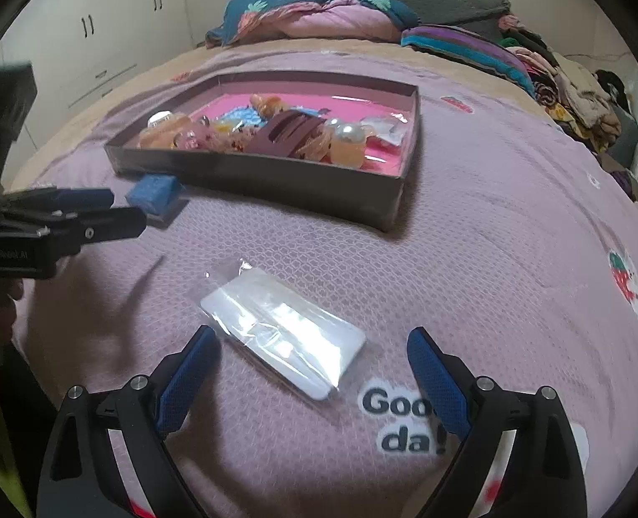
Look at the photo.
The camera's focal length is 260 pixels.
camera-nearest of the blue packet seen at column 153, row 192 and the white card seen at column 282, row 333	the white card
